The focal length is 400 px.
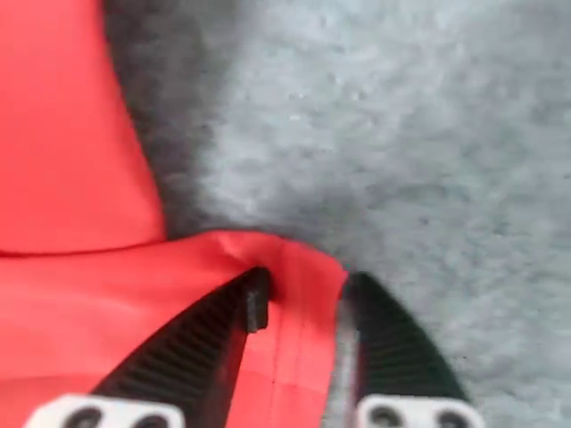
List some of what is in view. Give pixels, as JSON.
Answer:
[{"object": "red shirt", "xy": [81, 295]}]

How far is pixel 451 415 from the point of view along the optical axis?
0.07 meters

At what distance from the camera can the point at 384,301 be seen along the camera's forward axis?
4.39 inches

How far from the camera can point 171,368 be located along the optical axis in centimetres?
8.7

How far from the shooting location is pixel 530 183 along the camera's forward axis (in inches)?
4.50

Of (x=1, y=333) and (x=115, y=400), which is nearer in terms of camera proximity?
(x=115, y=400)

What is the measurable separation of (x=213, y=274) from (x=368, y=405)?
0.08m

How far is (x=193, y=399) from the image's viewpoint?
0.08 metres

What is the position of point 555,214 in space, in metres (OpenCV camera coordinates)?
(0.077, 0.000, 0.118)

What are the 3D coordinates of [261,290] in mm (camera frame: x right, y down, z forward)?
(-10, 23, 122)

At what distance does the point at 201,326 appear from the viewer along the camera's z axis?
10.2 centimetres

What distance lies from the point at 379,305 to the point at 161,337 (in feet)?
0.19

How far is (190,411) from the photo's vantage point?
0.254 feet

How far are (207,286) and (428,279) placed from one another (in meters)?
0.07

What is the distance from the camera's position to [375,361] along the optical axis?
0.09m

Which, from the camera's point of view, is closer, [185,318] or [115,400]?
[115,400]

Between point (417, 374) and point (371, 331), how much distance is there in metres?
0.02

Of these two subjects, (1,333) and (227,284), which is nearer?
(227,284)
